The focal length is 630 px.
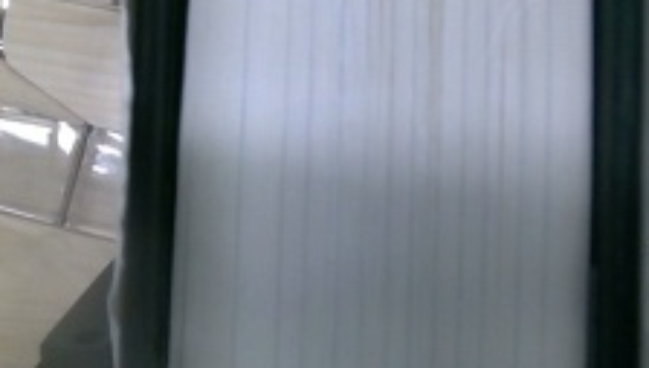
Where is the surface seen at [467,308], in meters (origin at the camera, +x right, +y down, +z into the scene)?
(0.015, 0.013, 0.066)

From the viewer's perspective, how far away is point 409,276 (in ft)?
0.229

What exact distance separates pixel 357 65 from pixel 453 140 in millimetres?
24

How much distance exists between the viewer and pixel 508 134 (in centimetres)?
6.7

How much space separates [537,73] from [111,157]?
0.786 ft

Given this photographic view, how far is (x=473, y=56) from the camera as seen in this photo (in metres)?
0.070

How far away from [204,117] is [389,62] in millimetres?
26

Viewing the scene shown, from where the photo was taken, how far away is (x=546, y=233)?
0.066 metres

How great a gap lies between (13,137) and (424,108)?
0.858ft

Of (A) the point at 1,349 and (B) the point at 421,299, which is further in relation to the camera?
(A) the point at 1,349

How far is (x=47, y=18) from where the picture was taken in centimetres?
29.1

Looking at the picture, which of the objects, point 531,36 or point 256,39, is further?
point 256,39

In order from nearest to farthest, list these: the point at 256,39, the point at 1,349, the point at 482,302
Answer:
the point at 482,302
the point at 256,39
the point at 1,349

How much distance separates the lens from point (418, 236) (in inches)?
2.64

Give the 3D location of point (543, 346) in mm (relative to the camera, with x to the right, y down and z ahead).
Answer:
(23, 17, 65)

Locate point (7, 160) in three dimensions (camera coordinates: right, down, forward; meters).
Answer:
(-0.141, -0.010, 0.281)

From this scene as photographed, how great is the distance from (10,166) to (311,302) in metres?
0.242

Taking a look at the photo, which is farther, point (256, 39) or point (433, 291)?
point (256, 39)

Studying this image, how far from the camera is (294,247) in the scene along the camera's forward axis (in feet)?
0.278

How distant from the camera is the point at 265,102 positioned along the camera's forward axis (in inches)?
3.37

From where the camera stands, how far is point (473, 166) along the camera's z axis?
0.220 feet

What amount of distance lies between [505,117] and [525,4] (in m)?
0.013

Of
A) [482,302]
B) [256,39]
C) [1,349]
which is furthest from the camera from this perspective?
[1,349]
